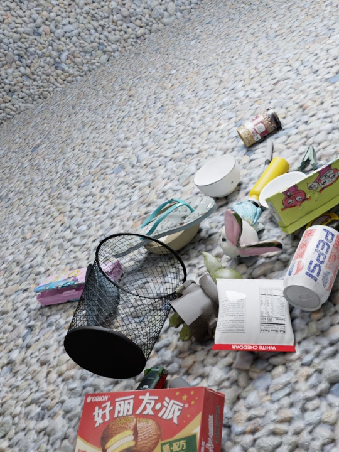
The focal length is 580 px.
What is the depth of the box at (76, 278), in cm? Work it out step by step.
Edge pixels: (36, 295), (123, 271)
Real span ~ 21.1 cm
Apparent span = sqrt((123 - 36)**2 + (295 - 271)**2) = 90 px
Depth = focal length * real span / apparent span = 580 * 21.1 / 90 = 136.0 cm
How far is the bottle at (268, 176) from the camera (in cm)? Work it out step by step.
Edge pixels: (285, 159), (249, 197)
Real span ~ 11.5 cm
Apparent span = sqrt((285 - 249)**2 + (197 - 159)**2) = 52 px
Depth = focal length * real span / apparent span = 580 * 11.5 / 52 = 128.3 cm
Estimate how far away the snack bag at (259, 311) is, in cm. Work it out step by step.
Edge pixels: (214, 336), (294, 336)
Real span ~ 13.3 cm
Apparent span = 294 - 214 = 80 px
Depth = focal length * real span / apparent span = 580 * 13.3 / 80 = 96.4 cm
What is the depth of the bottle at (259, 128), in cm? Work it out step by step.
Edge pixels: (240, 138), (278, 116)
Real span ~ 11.2 cm
Apparent span = sqrt((278 - 240)**2 + (138 - 116)**2) = 44 px
Depth = focal length * real span / apparent span = 580 * 11.2 / 44 = 147.6 cm
